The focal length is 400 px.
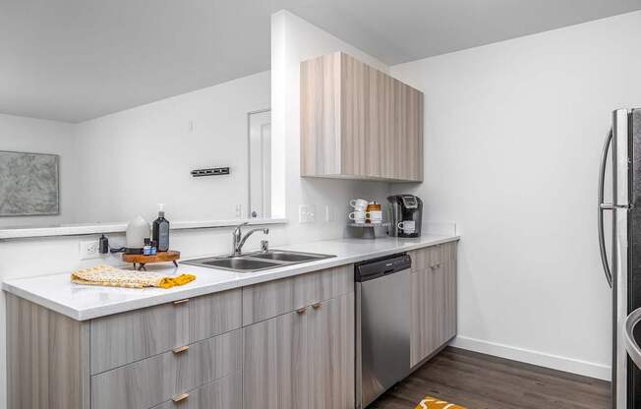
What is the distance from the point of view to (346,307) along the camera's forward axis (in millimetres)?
2090

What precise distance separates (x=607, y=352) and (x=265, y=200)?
298 cm

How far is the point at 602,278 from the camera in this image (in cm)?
270

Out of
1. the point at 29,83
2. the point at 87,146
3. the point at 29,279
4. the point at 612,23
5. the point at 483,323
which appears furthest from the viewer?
the point at 87,146

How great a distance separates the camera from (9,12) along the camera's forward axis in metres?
2.73

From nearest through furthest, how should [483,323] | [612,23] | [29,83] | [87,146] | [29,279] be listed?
1. [29,279]
2. [612,23]
3. [483,323]
4. [29,83]
5. [87,146]

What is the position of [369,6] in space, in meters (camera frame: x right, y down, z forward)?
(0.31, -1.25, 2.55)

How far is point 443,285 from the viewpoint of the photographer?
10.00 ft

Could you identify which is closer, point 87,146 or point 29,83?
point 29,83

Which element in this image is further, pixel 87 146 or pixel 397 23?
pixel 87 146

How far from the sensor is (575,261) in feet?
9.20

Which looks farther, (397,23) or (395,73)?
(395,73)

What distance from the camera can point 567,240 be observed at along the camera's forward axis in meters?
2.83

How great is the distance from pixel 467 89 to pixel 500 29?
20.2 inches

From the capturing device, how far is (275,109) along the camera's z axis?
2.64 meters

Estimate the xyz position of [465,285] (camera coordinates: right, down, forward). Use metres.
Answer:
(1.17, 0.66, 3.27)

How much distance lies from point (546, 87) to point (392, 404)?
2.41m

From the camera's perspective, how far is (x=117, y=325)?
3.85ft

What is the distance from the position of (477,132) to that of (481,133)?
0.03 m

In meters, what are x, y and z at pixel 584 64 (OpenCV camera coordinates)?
(1.81, -0.96, 2.76)

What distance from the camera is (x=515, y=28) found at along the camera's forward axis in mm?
2850

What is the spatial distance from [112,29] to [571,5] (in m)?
3.14

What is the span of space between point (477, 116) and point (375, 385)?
7.13ft
